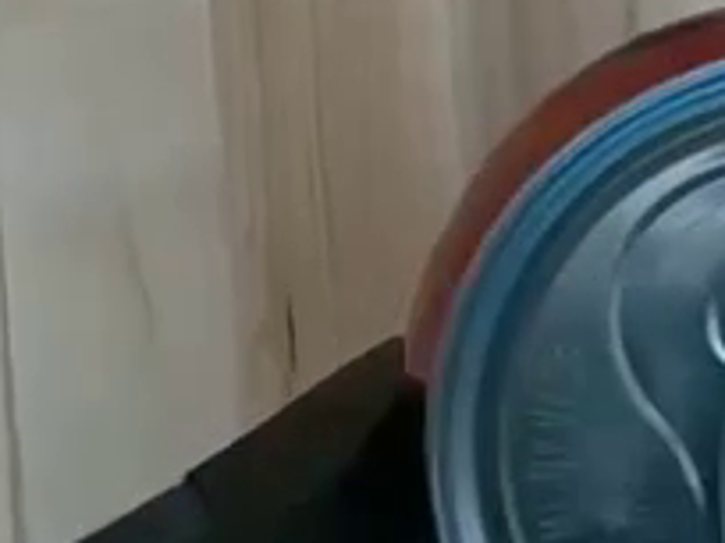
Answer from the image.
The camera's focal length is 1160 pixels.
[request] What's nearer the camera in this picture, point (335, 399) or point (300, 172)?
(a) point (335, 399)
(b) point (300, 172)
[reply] (a) point (335, 399)
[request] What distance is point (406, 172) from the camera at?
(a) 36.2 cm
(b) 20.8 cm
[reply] (b) 20.8 cm
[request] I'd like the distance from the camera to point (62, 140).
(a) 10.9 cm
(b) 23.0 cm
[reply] (b) 23.0 cm
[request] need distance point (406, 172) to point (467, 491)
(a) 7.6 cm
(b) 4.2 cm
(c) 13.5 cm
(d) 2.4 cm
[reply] (c) 13.5 cm
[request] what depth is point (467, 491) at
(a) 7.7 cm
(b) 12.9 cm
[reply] (a) 7.7 cm
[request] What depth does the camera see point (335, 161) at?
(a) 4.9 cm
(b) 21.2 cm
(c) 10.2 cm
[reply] (b) 21.2 cm
